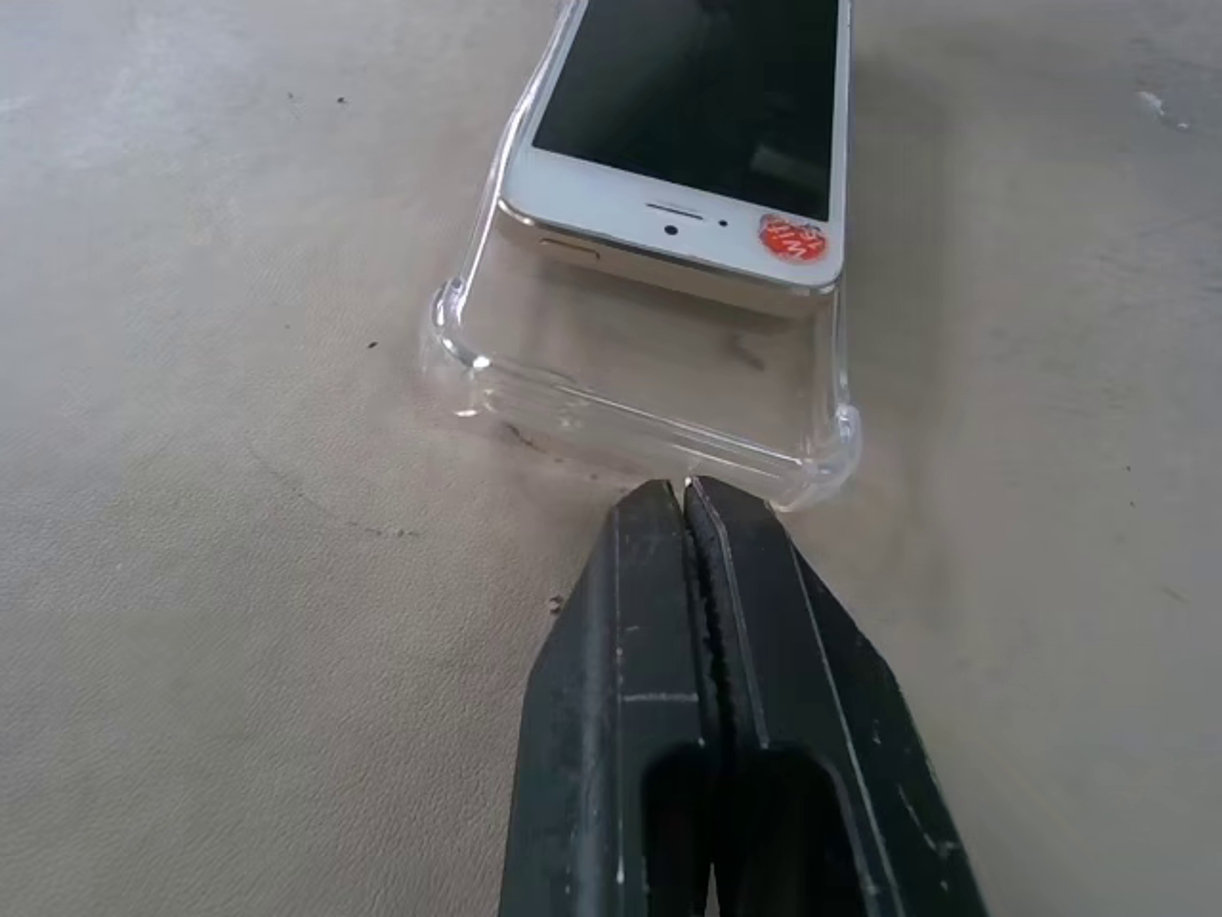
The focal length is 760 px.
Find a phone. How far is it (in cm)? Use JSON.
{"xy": [680, 151], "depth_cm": 11.8}
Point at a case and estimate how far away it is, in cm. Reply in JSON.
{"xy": [676, 383], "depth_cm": 11.2}
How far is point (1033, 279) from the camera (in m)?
0.132
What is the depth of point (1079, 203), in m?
0.147
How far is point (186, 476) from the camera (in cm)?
9.3
